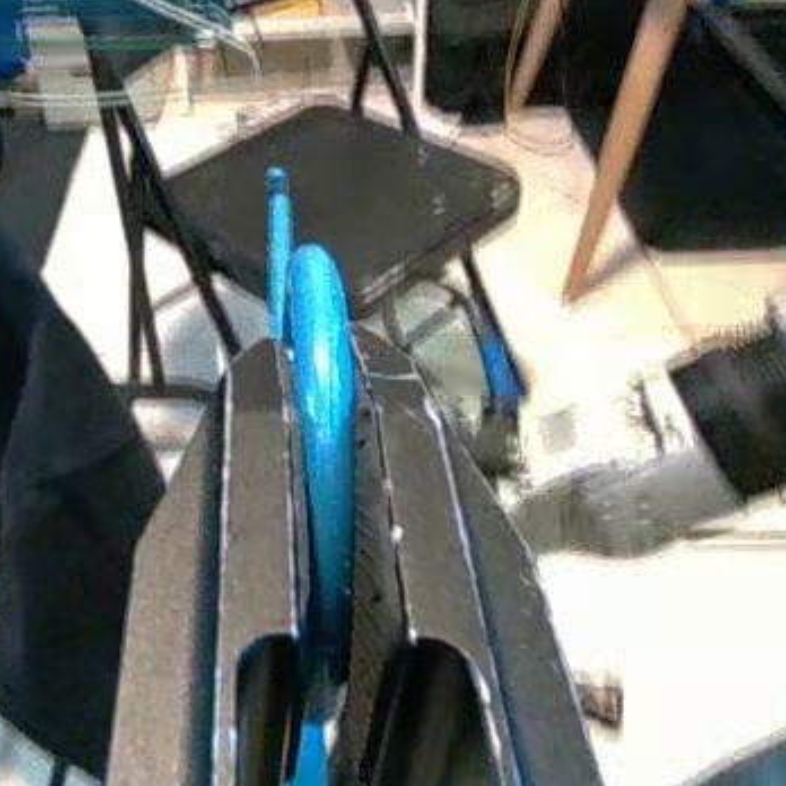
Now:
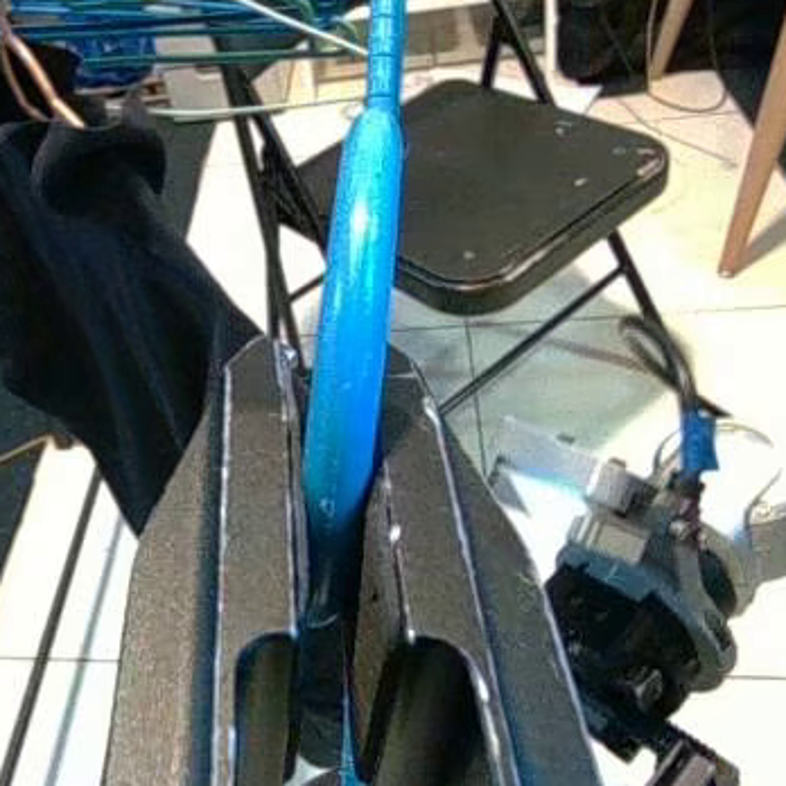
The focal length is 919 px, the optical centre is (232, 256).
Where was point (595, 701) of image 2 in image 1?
hidden
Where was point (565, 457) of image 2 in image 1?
hidden
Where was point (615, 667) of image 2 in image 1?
hidden
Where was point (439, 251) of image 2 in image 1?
hidden
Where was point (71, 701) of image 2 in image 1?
out of view
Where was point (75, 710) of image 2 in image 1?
out of view
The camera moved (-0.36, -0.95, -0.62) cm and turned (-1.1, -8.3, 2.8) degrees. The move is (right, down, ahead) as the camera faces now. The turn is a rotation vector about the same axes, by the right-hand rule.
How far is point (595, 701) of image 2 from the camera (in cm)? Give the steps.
In image 1: hidden, so can't triangulate
Estimated depth ≈ 31.3 cm
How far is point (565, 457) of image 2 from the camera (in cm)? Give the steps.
In image 1: hidden, so can't triangulate
Estimated depth ≈ 32.0 cm
